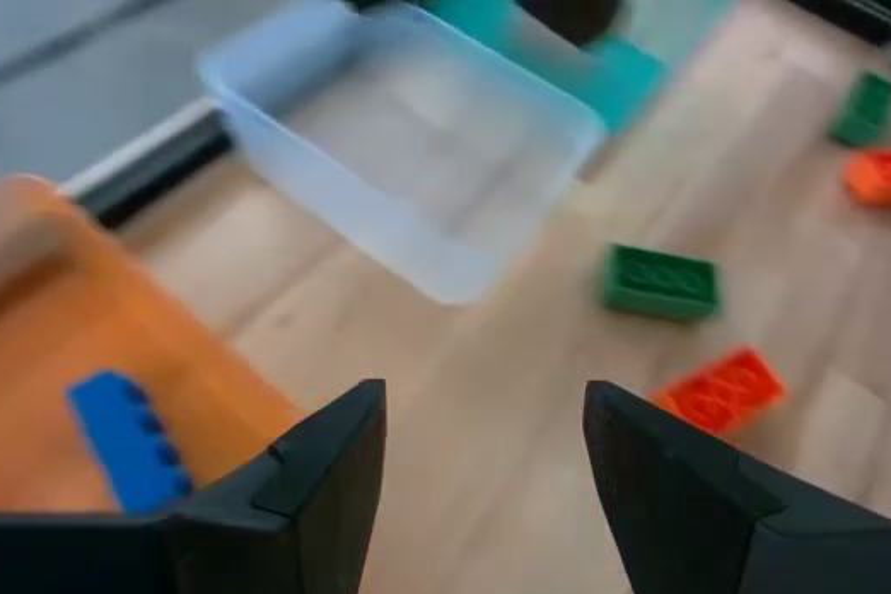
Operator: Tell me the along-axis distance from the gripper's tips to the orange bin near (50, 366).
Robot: Approx. 0.141 metres.
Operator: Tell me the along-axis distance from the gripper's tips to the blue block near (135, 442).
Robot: Approx. 0.094 metres.
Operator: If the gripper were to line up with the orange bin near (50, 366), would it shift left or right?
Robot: Left, I think.
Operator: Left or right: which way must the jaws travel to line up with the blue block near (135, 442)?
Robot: My answer: left.
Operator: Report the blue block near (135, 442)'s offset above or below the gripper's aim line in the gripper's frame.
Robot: It's 0.070 metres down in the gripper's frame.
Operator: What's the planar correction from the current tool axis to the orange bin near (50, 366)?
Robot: Shift 0.200 metres left and 0.059 metres down.
